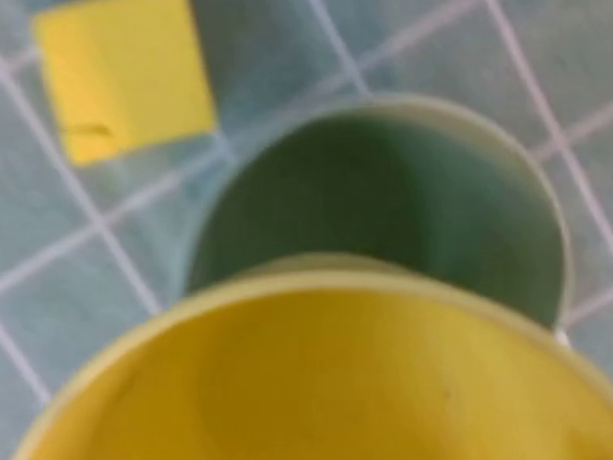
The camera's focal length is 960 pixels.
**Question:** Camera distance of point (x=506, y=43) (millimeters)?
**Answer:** approximately 267 mm

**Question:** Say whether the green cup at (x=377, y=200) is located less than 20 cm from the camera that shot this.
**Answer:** no

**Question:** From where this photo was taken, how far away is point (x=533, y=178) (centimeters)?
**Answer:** approximately 26.3 cm

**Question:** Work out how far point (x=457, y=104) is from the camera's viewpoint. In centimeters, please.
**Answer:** approximately 26.8 cm

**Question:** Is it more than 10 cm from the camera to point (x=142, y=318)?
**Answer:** yes

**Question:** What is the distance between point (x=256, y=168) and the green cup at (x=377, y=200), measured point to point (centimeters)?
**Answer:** approximately 3.5 cm

